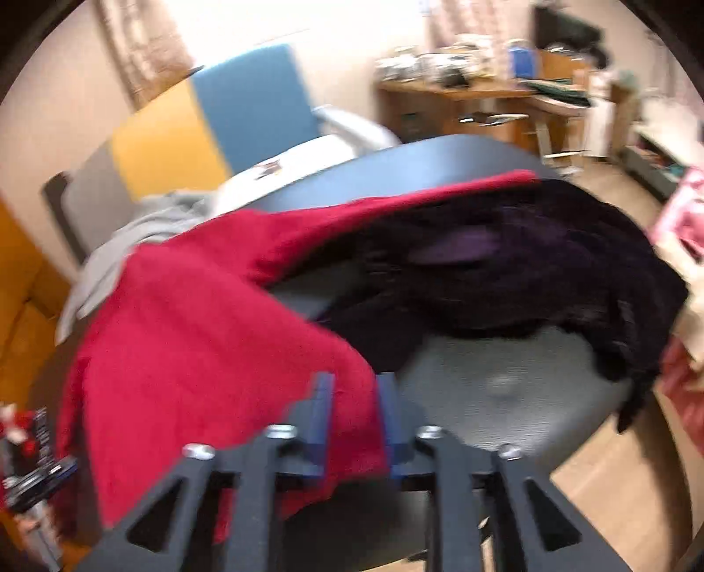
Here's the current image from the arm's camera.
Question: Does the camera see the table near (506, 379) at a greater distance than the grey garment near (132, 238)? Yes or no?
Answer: no

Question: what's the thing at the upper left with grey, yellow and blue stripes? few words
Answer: a chair backrest

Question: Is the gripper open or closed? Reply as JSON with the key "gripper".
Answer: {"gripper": "open"}

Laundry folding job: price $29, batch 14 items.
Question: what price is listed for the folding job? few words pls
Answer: $29

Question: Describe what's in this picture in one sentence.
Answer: A gripper is held over a dark padded surface with a red garment and a dark garment on it, with a striped chair and a cluttered wooden desk in the background of a room.

